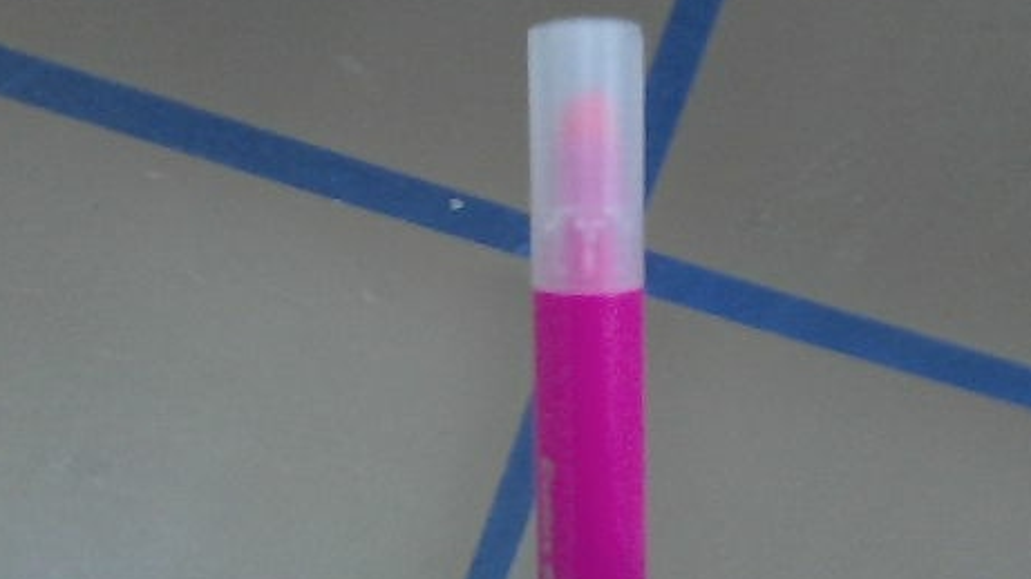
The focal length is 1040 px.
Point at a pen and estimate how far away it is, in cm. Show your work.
Pixel: (587, 61)
Edge pixels: (536, 431), (641, 430)
Span in the image = √((641 − 536)² + (431 − 430)²) = 105 px
Physical span ≈ 1.5 cm
Distance = focal length × physical span ÷ span in the image = 1040 × 1.5 ÷ 105 = 14.9 cm
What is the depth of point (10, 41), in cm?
21.3
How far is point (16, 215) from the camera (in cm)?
22.2
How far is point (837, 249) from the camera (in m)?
0.237
